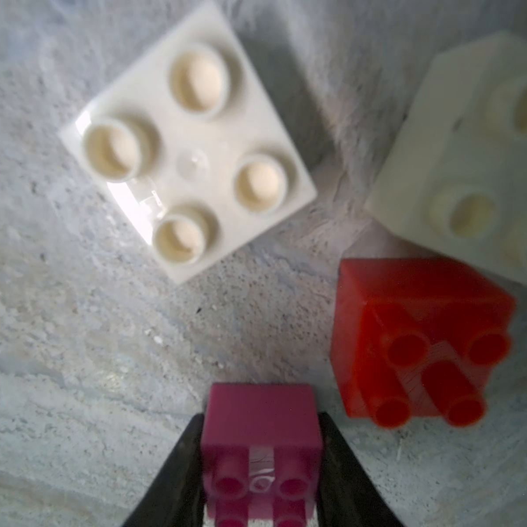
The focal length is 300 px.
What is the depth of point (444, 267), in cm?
7.0
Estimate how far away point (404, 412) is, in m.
0.064
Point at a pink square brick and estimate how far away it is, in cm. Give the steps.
Position in the image: (262, 442)
Opposite edges: (202, 455), (321, 455)
Span in pixels = 321 - 202 = 119 px
Physical span ≈ 3.0 cm
Depth = focal length * physical span / span in pixels = 300 * 3.0 / 119 = 7.6 cm
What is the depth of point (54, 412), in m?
0.096
